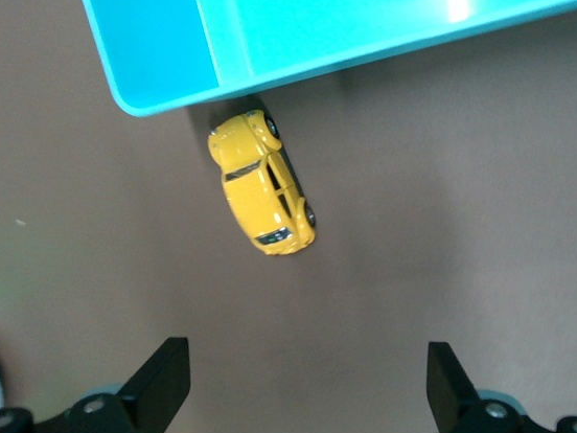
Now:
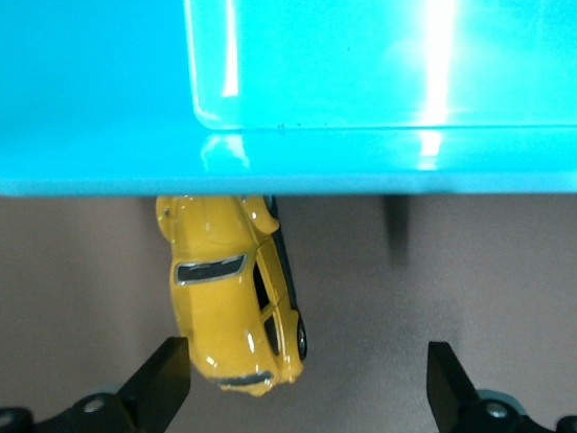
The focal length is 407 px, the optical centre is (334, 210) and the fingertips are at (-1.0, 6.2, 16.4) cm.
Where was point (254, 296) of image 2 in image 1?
[269, 180]
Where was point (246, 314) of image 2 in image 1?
[265, 192]
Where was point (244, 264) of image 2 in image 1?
[260, 164]
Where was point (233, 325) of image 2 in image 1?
[260, 200]
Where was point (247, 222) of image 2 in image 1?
[260, 143]
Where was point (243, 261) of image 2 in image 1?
[260, 163]
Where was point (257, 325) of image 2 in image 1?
[273, 198]
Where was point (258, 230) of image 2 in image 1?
[268, 147]
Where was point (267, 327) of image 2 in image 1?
[280, 198]
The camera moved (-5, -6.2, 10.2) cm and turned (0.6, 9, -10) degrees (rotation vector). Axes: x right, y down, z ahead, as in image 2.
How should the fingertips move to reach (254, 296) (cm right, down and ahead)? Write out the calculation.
Same point in image 1: (269, 180)
Lens distortion: small
Without the rotation = (269, 180) rotated by (-0.6, -9, 10) degrees = (208, 166)
Disparity in y = 166 - 296 = -130 px
Pixels from centre = 166 - 210 = -44 px
Depth = (focal length * move down - pixels from centre * move ahead) / disparity = (407 * (-6.2) - (-44) * 10.2) / (-130) = (-2523.4 - (-448.8)) / (-130) = -2074.6 / (-130) = 16.0 cm
Right of the camera = (x - centre x) * depth / focal length = (254 - 334) * 16.0 / 407 = -3.1 cm
Down from the camera = (y - centre y) * depth / focal length = (296 - 210) * 16.0 / 407 = 3.4 cm
From the fingertips = (right, down, depth) - fingertips = (-3.1, 3.4, 16.0) - (-1.0, 6.2, 16.4) = (-2.1, -2.8, -0.4) cm
Between the fingers? no
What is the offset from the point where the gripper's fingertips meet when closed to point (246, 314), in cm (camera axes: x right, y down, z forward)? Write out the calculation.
Same point in image 1: (265, 192)
Lens distortion: small
Without the rotation = (265, 192) rotated by (-0.6, -9, 10) degrees = (201, 178)
Disparity in y = 178 - 314 = -136 px
Pixels from centre = 178 - 210 = -32 px
Depth = (focal length * move down - pixels from centre * move ahead) / disparity = (407 * (-6.2) - (-32) * 10.2) / (-136) = (-2523.4 - (-326.4)) / (-136) = -2197 / (-136) = 16.2 cm
Right of the camera = (x - centre x) * depth / focal length = (246 - 334) * 16.2 / 407 = -3.5 cm
Down from the camera = (y - centre y) * depth / focal length = (314 - 210) * 16.2 / 407 = 4.1 cm
From the fingertips = (right, down, depth) - fingertips = (-3.5, 4.1, 16.2) - (-1.0, 6.2, 16.4) = (-2.5, -2.1, -0.2) cm
Between the fingers? no
